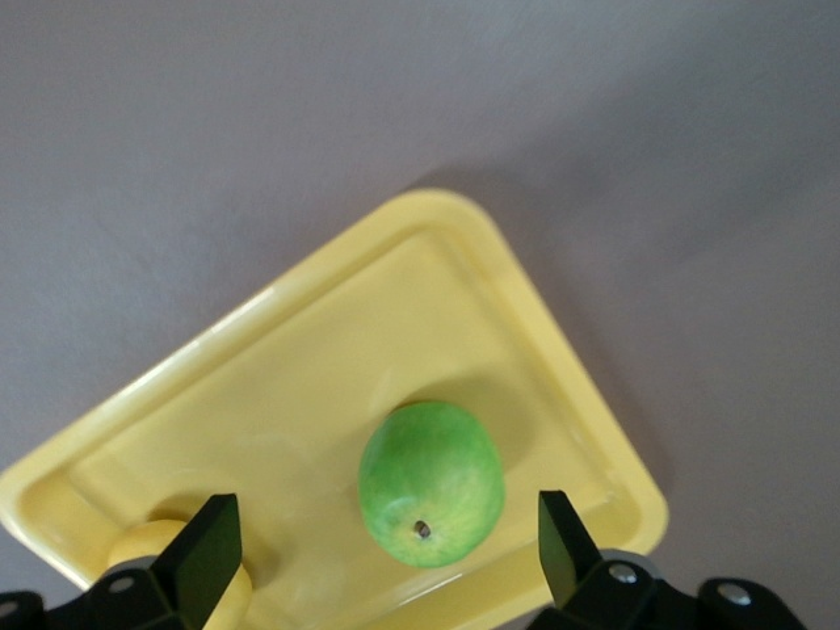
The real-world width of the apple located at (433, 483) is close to 7.7cm.
